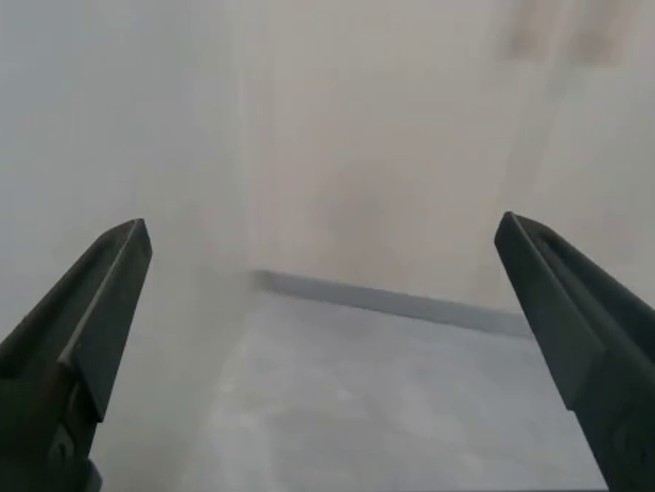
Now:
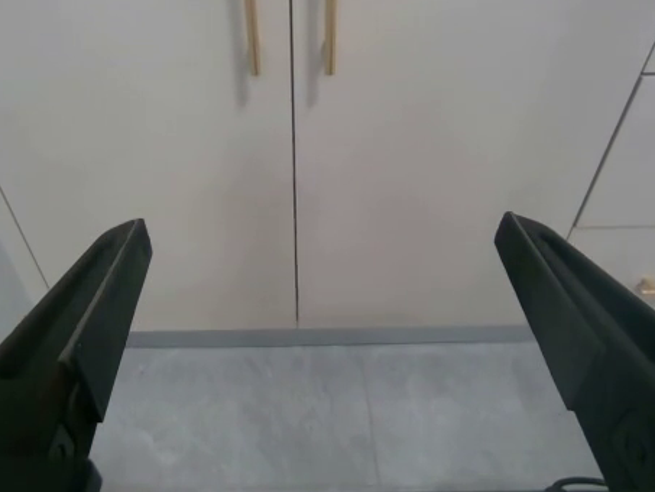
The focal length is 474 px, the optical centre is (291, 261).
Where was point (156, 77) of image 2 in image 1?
[433, 60]
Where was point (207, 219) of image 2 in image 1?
[433, 190]
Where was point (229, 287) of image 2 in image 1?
[429, 256]
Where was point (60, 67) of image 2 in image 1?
[356, 43]
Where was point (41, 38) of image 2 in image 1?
[350, 18]
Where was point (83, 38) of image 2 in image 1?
[384, 21]
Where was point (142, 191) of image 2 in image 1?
[385, 157]
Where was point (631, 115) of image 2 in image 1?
out of view
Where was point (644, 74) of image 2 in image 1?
out of view
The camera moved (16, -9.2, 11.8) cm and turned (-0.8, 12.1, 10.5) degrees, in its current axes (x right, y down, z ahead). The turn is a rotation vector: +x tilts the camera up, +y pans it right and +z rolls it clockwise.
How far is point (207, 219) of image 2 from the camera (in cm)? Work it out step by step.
In image 1: (433, 190)
Lens distortion: small
Without the rotation = (433, 190) rotated by (0.8, -12.1, -10.5) degrees = (315, 171)
Disparity in x = 315 - 207 = 108 px
Pixels from centre = 315 - 291 = 24 px
Depth = (focal length * move right - pixels from centre * move ahead) / disparity = (474 * 16 - 24 * 11.8) / 108 = (7584 - 283.2) / 108 = 7300.8 / 108 = 67.6 cm
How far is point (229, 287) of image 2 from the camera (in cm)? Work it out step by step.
In image 1: (429, 256)
Lens distortion: small
Without the rotation = (429, 256) rotated by (0.8, -12.1, -10.5) degrees = (322, 235)
Disparity in x = 322 - 229 = 93 px
Pixels from centre = 322 - 291 = 31 px
Depth = (focal length * move right - pixels from centre * move ahead) / disparity = (474 * 16 - 31 * 11.8) / 93 = (7584 - 365.8) / 93 = 7218.2 / 93 = 77.6 cm
